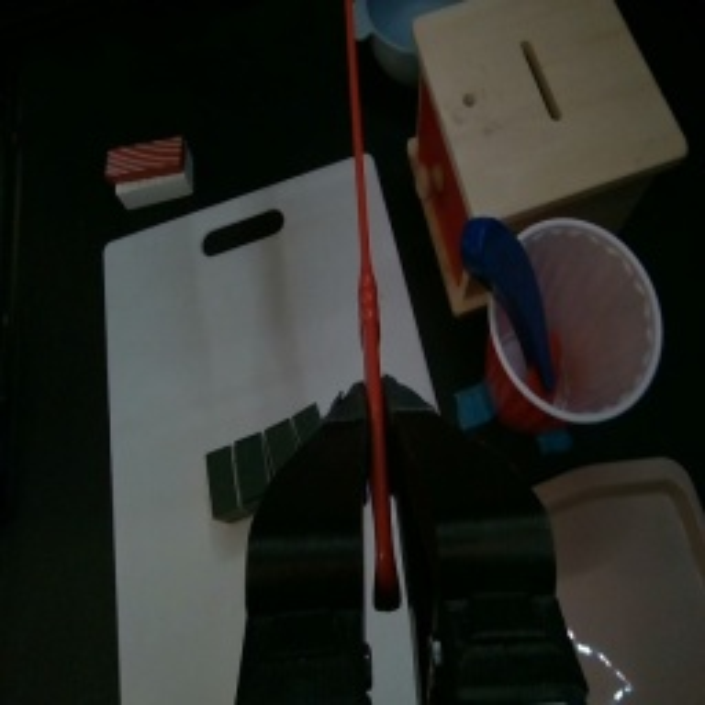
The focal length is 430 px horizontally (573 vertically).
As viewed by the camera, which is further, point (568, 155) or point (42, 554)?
point (42, 554)

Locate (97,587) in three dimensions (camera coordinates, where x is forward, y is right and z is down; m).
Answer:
(0.337, -0.203, 0.139)

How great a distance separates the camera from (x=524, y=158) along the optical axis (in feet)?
0.937

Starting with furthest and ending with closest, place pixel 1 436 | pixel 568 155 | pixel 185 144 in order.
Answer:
pixel 185 144, pixel 1 436, pixel 568 155

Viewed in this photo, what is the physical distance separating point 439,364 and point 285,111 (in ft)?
0.873

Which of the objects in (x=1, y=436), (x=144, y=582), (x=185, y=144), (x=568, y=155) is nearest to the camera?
(x=568, y=155)

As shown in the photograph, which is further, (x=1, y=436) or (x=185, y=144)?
(x=185, y=144)

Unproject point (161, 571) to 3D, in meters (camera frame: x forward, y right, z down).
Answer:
(0.336, -0.153, 0.128)

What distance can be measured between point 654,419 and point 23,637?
1.677ft

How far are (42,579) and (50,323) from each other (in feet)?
0.576

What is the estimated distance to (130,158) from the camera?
1.360 ft

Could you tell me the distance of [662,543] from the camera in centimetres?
31.0

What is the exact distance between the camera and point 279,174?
1.432 feet

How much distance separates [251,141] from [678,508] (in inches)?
17.73

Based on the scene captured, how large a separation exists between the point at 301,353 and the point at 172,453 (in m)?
0.126

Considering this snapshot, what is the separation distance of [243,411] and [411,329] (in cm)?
15.5

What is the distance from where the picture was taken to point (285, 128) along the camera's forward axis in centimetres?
45.4

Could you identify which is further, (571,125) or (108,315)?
(108,315)

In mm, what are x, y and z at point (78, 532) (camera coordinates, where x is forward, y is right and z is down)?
(350, -227, 110)

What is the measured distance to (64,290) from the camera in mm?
418

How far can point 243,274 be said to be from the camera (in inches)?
16.00

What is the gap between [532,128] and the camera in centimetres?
29.2

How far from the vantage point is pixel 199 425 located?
36.7cm
